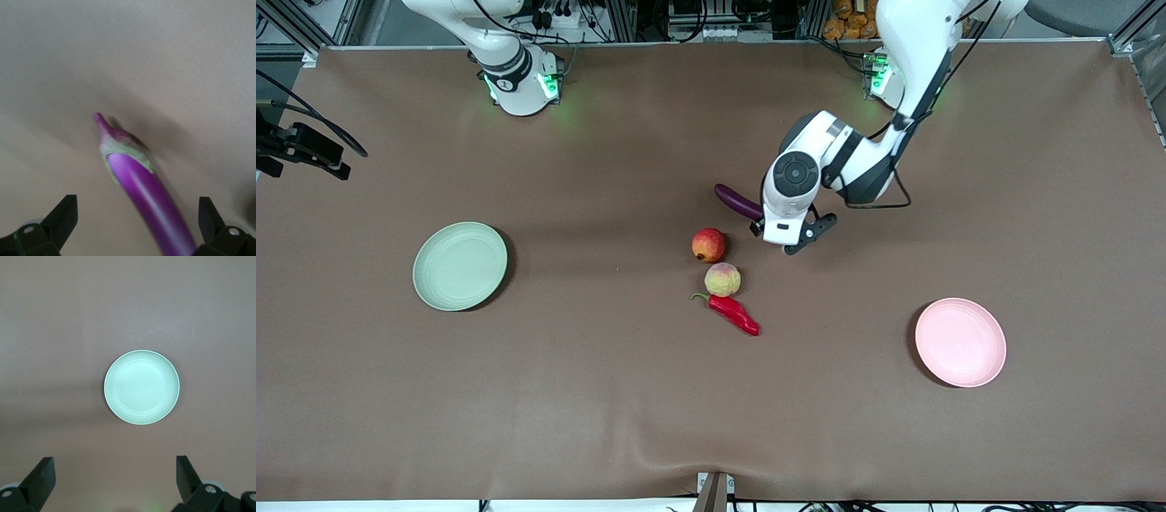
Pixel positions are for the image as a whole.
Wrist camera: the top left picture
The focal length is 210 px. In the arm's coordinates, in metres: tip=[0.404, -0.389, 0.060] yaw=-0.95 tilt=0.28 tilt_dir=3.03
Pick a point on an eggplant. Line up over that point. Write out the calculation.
Eggplant: at (144, 191)
Spot straight below the gripper: (149, 179)
Offset right in the picture: about -0.003 m
Offset up in the picture: about -0.010 m
Picture right, in the arm's axes = (cos(yaw), sin(yaw)) = (cos(-0.95), sin(-0.95)) = (0.582, -0.813)
Picture up, in the arm's axes = (-sin(yaw), cos(yaw)) = (0.813, 0.582)
Move = offset right * picture right + offset up * picture up = -0.003 * (0.582, -0.813) + (-0.010) * (0.813, 0.582) = (-0.010, -0.003) m
Goal = tip + move = (0.404, -0.389) + (-0.010, -0.003) = (0.394, -0.392) m
Distance to move = sqrt((-0.010)^2 + (-0.003)^2) = 0.010 m
Lined up already (within 0.02 m)? 0.010 < 0.02, so yes
